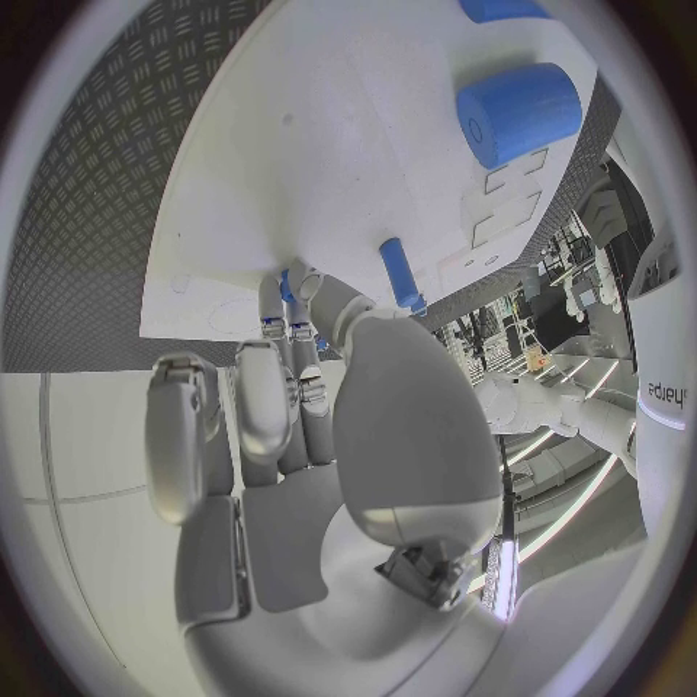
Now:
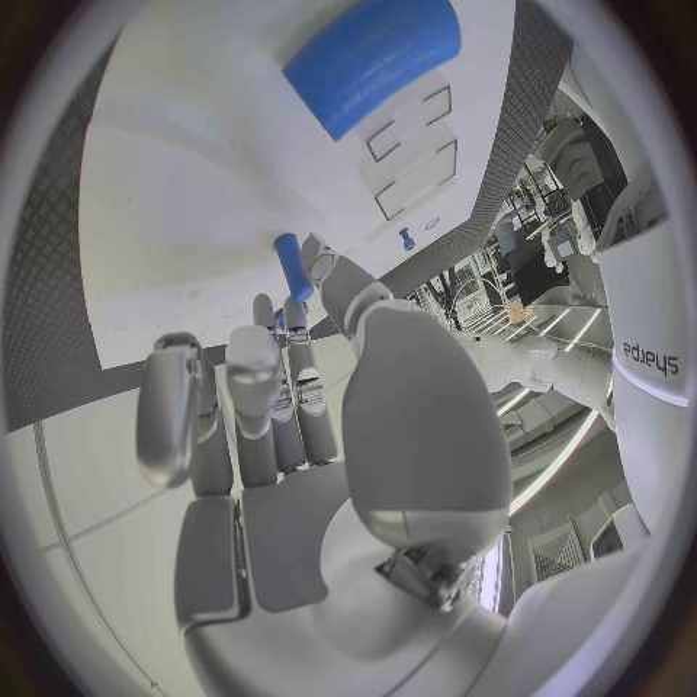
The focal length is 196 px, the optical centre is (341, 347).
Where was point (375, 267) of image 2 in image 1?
[433, 292]
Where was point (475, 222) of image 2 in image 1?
[519, 264]
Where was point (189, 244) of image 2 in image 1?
[303, 211]
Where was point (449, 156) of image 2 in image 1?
[532, 203]
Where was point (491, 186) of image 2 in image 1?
[541, 232]
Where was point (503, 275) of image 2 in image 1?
[523, 320]
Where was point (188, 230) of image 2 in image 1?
[311, 193]
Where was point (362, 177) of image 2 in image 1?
[464, 204]
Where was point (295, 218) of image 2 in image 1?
[401, 225]
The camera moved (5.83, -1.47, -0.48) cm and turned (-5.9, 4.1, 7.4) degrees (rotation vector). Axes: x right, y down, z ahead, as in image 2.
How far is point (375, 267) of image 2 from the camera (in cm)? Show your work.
Same point in image 1: (433, 292)
Lens distortion: too large to triangulate
Estimated depth: about 28.6 cm
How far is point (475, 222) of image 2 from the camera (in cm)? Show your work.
Same point in image 1: (519, 264)
Lens distortion: too large to triangulate
Estimated depth: about 30.9 cm
